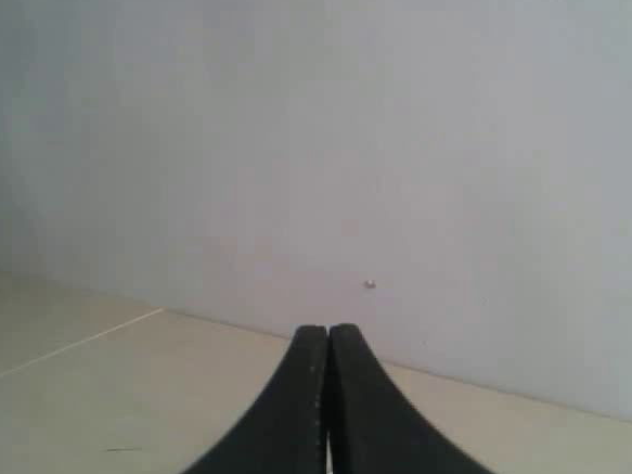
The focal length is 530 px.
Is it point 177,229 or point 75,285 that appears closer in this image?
point 177,229

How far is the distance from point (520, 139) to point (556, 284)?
180mm

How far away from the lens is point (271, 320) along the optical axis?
3.046 ft

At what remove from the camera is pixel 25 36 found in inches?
41.11

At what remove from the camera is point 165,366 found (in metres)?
0.85

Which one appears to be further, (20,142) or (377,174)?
(20,142)

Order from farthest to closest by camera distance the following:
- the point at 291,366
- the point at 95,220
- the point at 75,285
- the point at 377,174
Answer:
the point at 75,285 > the point at 95,220 > the point at 377,174 > the point at 291,366

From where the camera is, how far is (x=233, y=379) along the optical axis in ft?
2.62

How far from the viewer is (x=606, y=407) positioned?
2.149ft

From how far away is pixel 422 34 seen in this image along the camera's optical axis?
644 mm

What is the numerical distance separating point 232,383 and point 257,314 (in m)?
0.17

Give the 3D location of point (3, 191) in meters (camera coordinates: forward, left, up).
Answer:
(1.251, 0.720, 0.106)

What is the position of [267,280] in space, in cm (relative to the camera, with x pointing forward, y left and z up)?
(90.7, 8.2, -7.3)

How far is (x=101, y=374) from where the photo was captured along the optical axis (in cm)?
83.8

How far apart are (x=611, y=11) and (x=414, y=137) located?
251 mm

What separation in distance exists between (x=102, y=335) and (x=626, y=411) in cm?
82.5

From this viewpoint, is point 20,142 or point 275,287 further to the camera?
point 20,142

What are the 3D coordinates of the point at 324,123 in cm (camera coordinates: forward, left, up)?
(75.5, -1.2, 16.2)

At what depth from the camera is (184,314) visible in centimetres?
104.8

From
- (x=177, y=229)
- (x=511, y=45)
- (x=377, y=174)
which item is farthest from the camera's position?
(x=177, y=229)

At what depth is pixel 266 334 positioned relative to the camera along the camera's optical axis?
3.083 ft

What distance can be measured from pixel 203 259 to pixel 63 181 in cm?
38.3

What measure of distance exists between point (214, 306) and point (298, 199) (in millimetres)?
304
